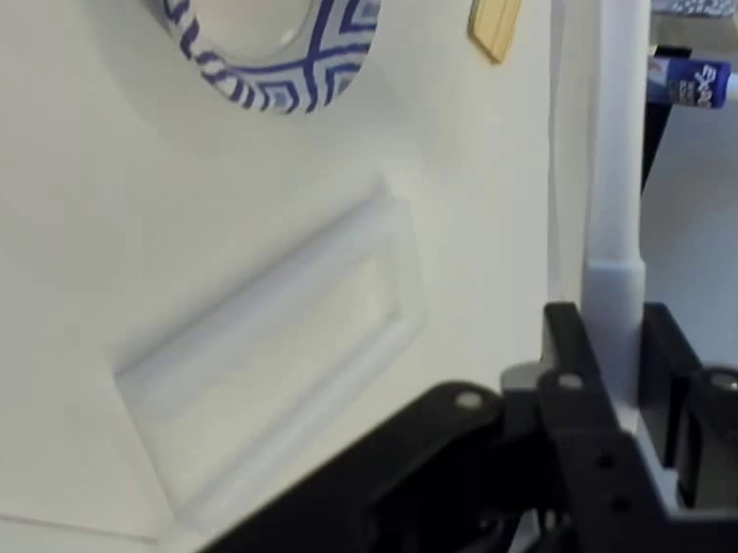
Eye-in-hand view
The white lid at pixel 620,145 and point 531,235 sit about 626mm from each other.
From the viewpoint of this photo, the white lid at pixel 620,145 is 145mm away.
The range from the camera to point 442,19 is 546mm.
Measured from the camera, the farther of point 293,58 and point 303,393 is point 303,393.
distance from point 293,58 to point 615,461 is roughly 371mm
